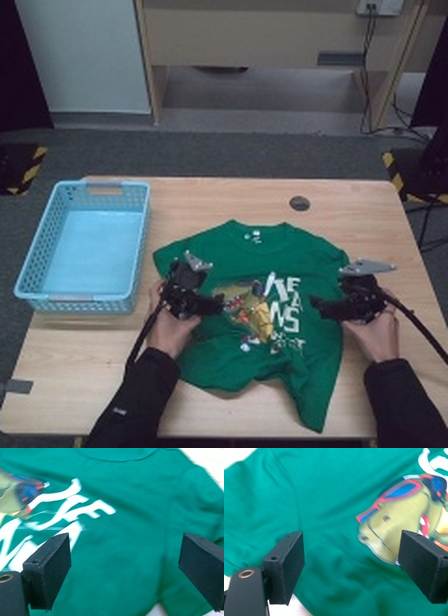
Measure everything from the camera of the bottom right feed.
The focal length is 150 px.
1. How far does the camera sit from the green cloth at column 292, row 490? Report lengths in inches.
6.2
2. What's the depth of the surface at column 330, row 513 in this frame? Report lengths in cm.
14.6
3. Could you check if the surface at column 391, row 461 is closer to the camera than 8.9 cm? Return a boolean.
false
